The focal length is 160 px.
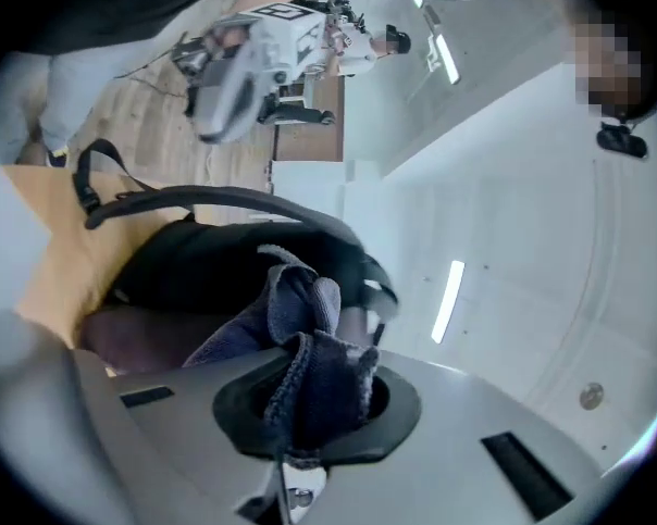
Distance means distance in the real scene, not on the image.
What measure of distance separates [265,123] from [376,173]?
202.9cm

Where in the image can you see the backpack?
(195, 267)

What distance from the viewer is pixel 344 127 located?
103.52 inches

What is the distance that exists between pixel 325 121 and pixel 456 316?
3365 mm

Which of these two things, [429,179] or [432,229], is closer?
[429,179]

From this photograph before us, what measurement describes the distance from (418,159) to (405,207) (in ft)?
4.47

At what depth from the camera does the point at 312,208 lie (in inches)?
121.06

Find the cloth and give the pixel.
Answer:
(304,354)

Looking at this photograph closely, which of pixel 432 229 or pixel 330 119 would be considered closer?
pixel 330 119

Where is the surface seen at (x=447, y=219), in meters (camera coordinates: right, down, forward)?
(2.105, -0.759, 2.507)

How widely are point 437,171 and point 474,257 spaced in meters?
1.38

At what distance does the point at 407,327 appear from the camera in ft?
11.30

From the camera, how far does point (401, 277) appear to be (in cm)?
333.1

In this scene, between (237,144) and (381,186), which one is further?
(381,186)

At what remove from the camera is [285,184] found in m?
2.89

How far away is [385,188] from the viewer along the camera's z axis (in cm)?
291.6

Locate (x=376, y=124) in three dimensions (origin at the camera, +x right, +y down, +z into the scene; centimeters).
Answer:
(94.8, -263.7, 253.6)

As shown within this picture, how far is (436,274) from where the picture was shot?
277.5 centimetres

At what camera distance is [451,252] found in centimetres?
244.8
